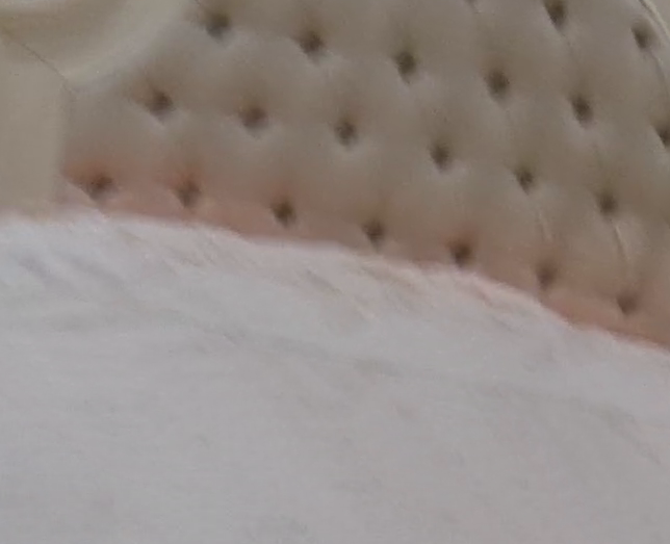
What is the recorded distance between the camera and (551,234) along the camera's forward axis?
4.025 ft

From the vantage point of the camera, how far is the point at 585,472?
2.427 ft

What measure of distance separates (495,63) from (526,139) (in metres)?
0.13

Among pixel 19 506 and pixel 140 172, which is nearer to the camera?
pixel 19 506

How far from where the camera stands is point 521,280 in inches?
48.79

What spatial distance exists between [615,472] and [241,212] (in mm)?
724

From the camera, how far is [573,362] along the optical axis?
3.184 feet

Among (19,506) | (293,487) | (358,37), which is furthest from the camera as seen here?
(358,37)

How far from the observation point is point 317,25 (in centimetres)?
119.5

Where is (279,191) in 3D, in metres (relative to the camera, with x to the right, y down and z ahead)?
(-0.086, -0.129, 1.237)

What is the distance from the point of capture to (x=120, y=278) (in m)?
0.91

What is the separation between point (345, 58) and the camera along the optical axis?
1202 mm

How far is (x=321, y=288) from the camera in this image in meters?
0.98

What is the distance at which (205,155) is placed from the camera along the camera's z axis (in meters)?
1.23

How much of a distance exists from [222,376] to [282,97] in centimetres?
60.0

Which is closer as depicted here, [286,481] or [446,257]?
[286,481]

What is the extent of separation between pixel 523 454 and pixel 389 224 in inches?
22.17

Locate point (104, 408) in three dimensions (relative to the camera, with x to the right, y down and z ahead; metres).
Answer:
(-0.194, 0.113, 0.622)

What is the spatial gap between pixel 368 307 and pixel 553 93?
0.52 metres

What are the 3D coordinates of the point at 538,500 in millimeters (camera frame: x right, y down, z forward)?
(189, 196, 661)

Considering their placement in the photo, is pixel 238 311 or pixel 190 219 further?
pixel 190 219

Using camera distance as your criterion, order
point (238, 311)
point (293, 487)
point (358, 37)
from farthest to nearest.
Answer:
point (358, 37)
point (238, 311)
point (293, 487)

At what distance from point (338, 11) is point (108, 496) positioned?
0.92 meters
